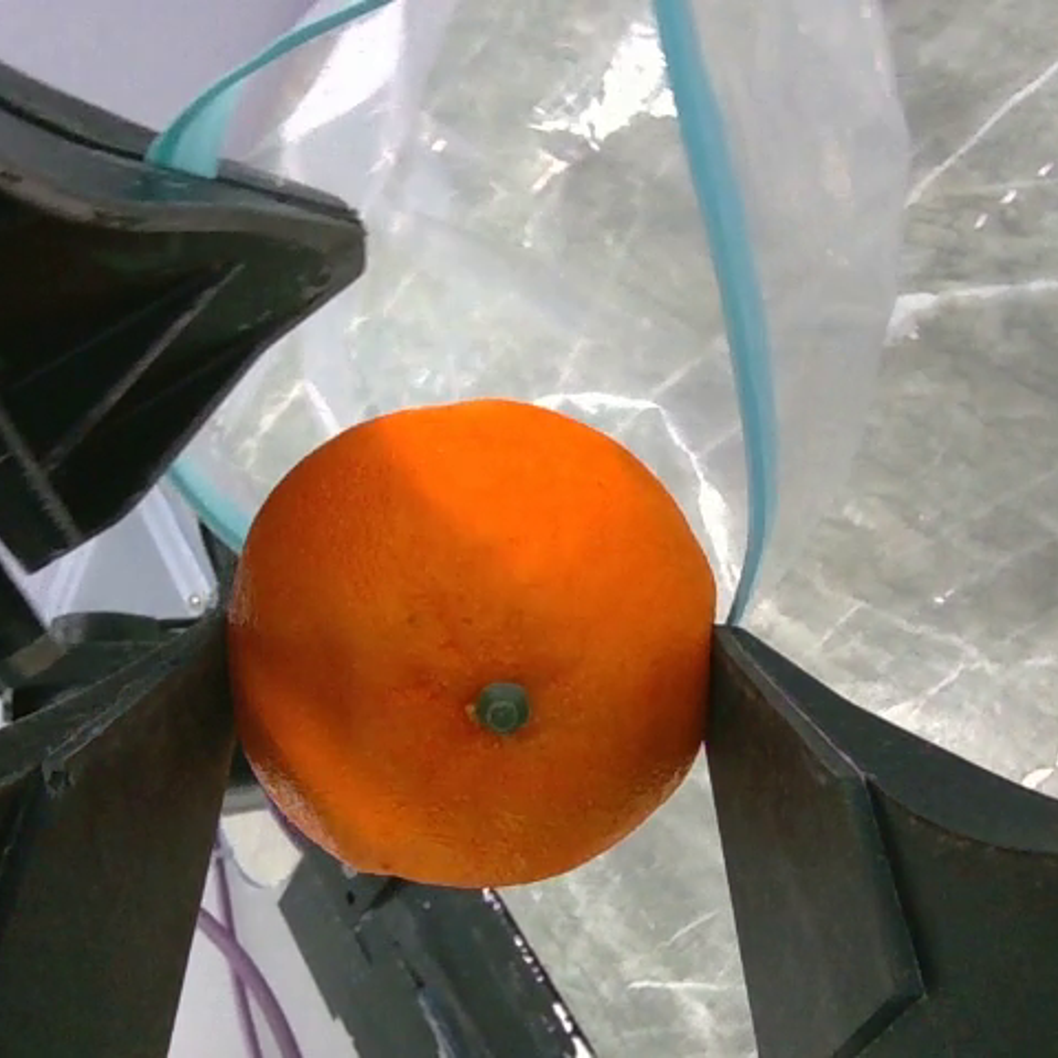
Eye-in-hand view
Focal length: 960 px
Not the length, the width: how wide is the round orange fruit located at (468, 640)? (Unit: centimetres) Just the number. 6.5
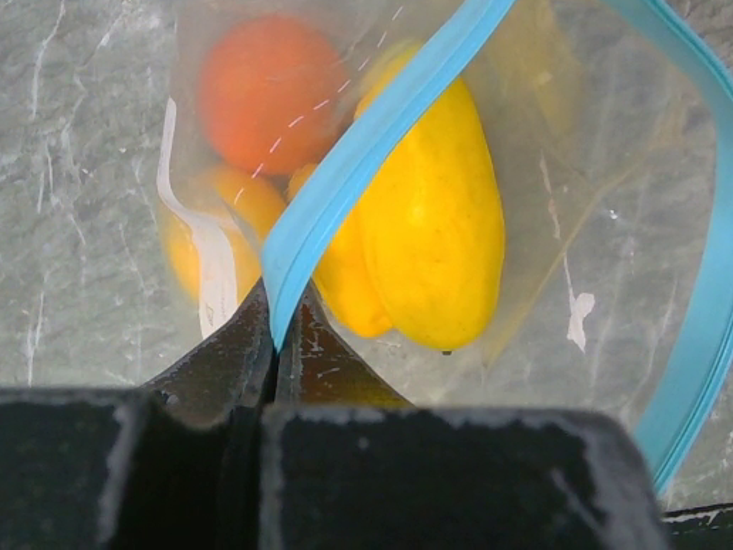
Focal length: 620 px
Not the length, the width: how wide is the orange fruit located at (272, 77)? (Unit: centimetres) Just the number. 7.8
